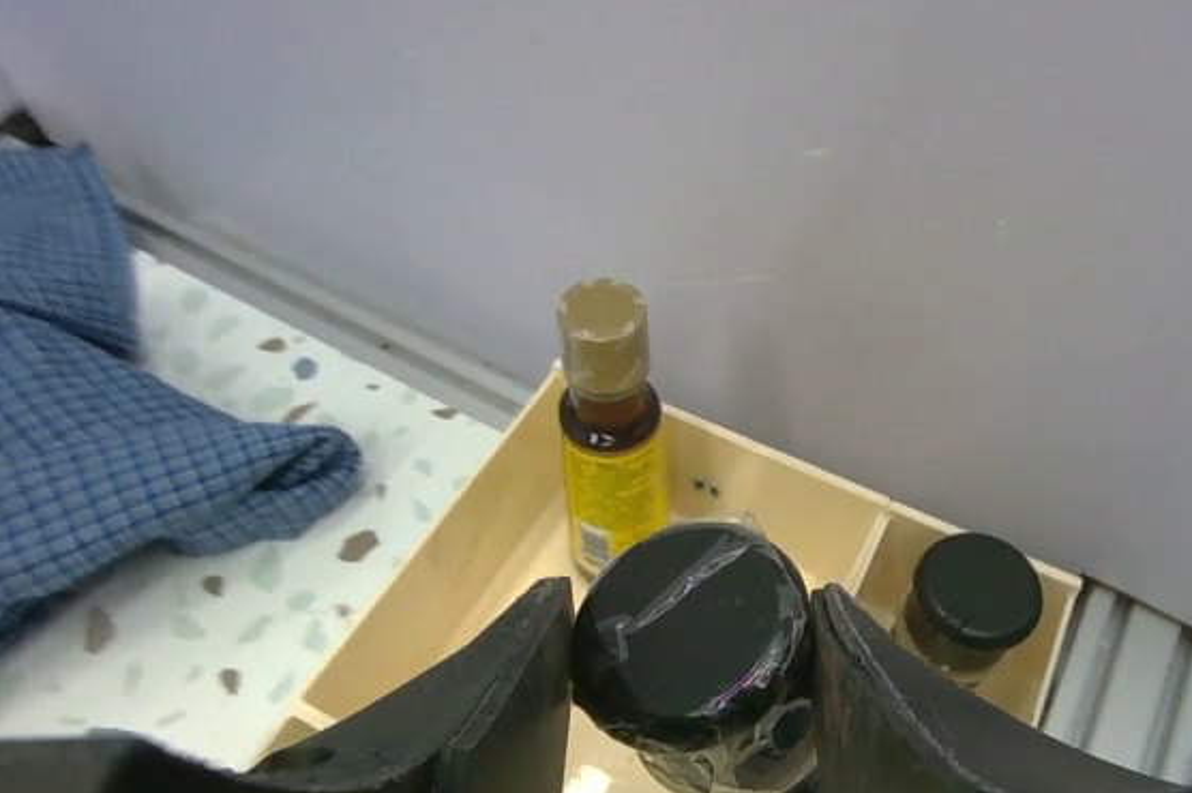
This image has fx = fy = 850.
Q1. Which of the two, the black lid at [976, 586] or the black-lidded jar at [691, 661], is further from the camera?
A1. the black lid

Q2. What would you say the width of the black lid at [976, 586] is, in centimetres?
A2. 4.0 centimetres

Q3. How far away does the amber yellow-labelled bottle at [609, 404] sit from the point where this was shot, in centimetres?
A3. 27.6 centimetres

